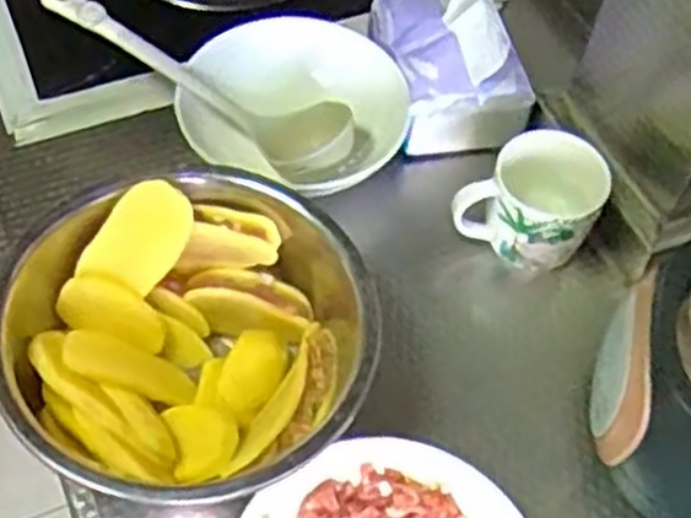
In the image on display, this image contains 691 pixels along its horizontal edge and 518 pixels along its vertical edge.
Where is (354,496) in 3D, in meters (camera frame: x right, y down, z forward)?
(0.005, 0.143, 0.593)

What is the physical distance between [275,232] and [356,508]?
0.19 meters

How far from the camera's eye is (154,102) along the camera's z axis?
2.623 ft

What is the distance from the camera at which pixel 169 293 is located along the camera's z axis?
2.124 ft

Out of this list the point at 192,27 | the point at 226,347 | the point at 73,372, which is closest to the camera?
the point at 73,372

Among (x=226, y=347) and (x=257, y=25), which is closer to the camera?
(x=226, y=347)

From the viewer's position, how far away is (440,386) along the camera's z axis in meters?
0.69

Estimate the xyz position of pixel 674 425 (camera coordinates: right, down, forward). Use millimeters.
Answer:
(188, 95, 578)

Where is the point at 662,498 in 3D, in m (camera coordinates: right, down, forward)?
(0.188, 0.143, 0.601)

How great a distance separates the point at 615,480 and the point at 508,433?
7.3cm

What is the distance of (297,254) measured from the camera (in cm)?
67.9

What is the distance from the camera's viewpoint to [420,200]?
795 millimetres

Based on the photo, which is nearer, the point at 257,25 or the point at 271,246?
the point at 271,246

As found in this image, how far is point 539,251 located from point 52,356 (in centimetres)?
34.8

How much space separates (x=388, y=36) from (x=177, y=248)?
11.40 inches

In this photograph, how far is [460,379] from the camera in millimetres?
700

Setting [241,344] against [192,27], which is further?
[192,27]

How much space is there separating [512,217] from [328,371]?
0.571ft

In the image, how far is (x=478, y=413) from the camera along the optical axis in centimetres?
68.2

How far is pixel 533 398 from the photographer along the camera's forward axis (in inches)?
27.14

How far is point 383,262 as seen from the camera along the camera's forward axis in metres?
0.78

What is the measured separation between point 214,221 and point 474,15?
27.6 cm

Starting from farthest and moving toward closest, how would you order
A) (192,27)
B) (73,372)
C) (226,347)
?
(192,27) → (226,347) → (73,372)
